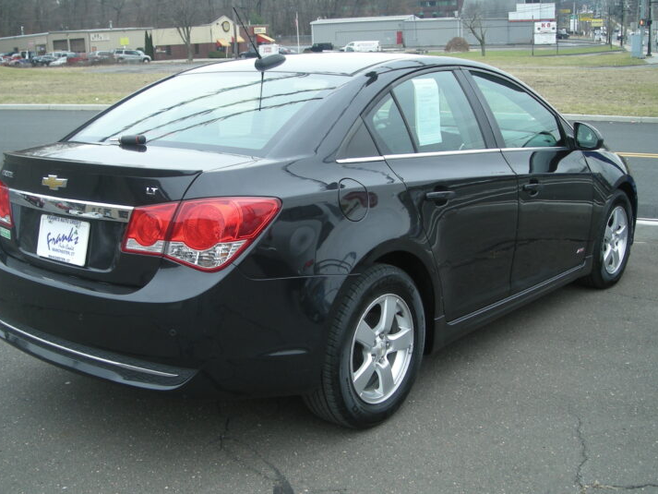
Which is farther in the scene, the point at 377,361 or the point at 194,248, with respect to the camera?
the point at 377,361

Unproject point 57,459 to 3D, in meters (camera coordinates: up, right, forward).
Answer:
(-0.88, -1.13, 3.15)

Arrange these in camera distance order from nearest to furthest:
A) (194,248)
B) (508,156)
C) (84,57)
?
(194,248) → (508,156) → (84,57)

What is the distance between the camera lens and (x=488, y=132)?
4.26 meters

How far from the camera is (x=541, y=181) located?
449 centimetres

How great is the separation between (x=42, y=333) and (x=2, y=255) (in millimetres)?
511

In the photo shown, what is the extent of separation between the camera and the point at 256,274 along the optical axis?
2.88 meters

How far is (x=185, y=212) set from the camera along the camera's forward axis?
2.85 metres

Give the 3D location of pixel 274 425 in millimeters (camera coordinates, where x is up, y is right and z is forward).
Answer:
(-817, -250, 3499)

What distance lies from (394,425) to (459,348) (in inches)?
42.6

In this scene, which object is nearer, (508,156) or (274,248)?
(274,248)

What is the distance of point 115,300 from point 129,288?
69 millimetres

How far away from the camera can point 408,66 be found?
3994 mm

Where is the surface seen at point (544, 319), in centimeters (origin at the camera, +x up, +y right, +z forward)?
(-47, 139, 501)

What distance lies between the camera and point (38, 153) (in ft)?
11.2

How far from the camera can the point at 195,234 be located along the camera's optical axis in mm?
2835

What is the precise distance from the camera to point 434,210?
3.67 m

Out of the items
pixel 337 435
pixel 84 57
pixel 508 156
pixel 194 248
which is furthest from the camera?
pixel 84 57

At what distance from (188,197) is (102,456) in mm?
1192

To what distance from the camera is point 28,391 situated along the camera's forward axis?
3.80m

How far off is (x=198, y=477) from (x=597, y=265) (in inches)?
134

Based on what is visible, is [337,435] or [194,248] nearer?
[194,248]

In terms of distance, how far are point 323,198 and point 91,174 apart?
937 mm
